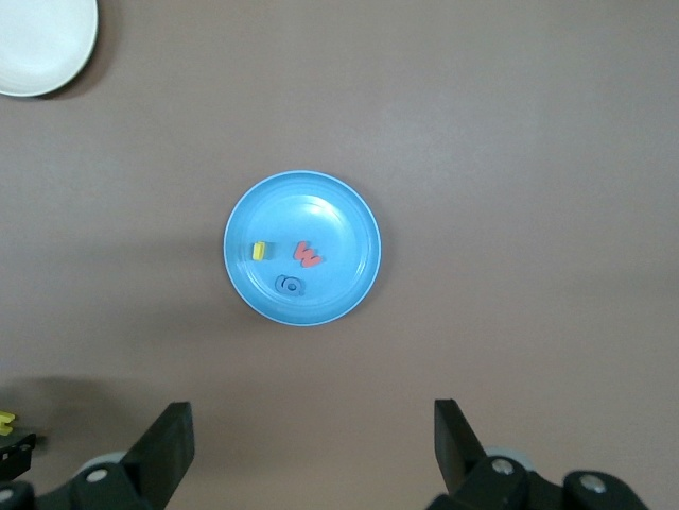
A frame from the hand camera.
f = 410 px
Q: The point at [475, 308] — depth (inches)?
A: 21.7in
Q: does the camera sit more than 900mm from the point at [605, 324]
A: no
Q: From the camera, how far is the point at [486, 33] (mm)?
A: 498mm
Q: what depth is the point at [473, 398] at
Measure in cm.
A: 57.2cm
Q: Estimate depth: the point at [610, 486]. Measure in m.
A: 0.093m
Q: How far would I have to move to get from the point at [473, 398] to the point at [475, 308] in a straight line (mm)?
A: 131mm
